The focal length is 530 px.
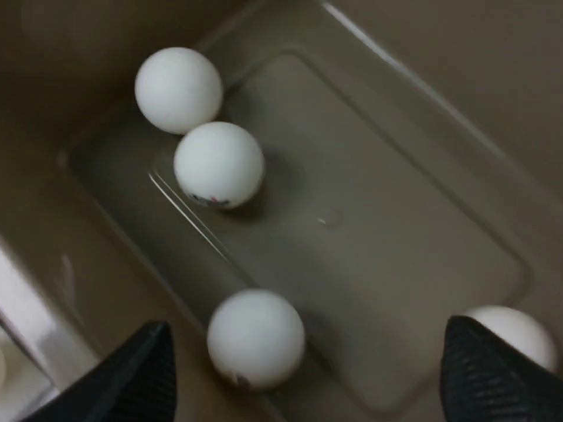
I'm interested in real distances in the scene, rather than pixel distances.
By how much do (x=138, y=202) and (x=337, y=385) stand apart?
130 mm

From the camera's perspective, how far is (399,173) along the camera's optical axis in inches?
10.60

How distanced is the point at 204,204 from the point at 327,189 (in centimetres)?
6.3

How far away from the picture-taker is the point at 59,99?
261 millimetres

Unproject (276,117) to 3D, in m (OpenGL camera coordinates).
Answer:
(-0.003, 0.049, -0.279)

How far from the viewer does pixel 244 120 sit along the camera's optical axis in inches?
10.98

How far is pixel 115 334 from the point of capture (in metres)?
0.177

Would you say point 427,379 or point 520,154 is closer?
point 427,379

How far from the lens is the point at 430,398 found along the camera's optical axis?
240 mm

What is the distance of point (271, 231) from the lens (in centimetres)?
26.1

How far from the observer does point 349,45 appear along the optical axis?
0.290 metres

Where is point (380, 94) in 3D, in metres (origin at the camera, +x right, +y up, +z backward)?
(0.052, 0.062, -0.281)

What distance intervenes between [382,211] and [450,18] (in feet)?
0.310

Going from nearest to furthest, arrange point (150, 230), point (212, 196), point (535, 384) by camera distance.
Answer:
point (535, 384)
point (212, 196)
point (150, 230)

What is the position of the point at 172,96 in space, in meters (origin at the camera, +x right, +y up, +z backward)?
(-0.051, 0.053, -0.250)

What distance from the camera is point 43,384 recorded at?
24.4 centimetres

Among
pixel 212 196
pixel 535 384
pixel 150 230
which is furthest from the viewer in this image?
pixel 150 230

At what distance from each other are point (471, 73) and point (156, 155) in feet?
0.525

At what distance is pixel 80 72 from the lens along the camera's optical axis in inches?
10.30

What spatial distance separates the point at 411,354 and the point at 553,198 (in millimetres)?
105

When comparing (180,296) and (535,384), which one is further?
(180,296)

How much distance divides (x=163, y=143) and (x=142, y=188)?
0.086ft

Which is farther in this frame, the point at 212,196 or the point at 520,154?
the point at 520,154
